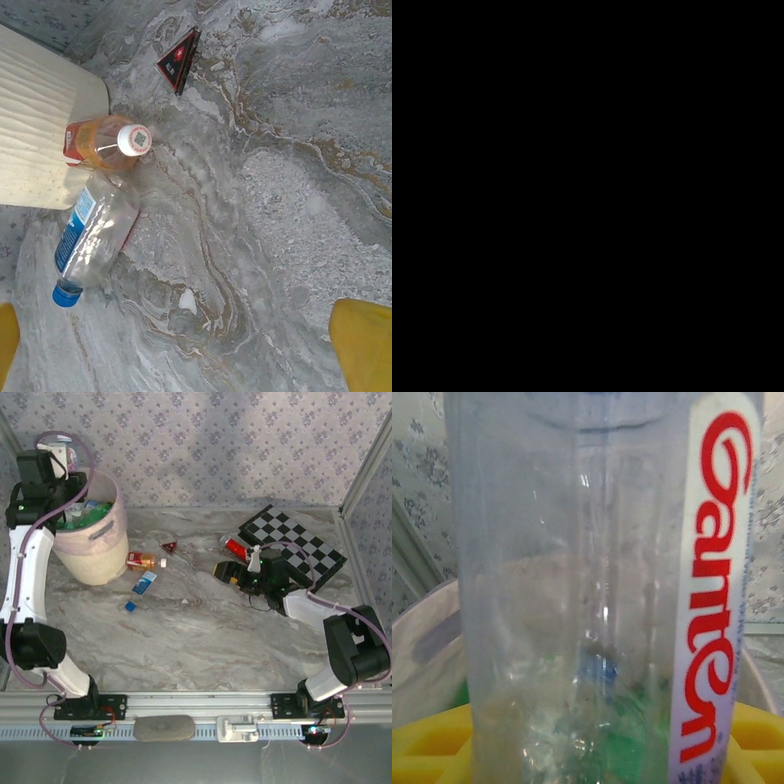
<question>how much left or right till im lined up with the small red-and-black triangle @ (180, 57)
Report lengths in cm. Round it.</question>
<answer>right: 1 centimeter</answer>
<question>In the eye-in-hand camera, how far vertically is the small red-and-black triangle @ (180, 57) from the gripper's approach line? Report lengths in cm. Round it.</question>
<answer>up: 6 centimeters</answer>
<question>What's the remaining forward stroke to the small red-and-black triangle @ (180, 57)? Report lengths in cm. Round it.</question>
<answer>approximately 27 centimeters</answer>
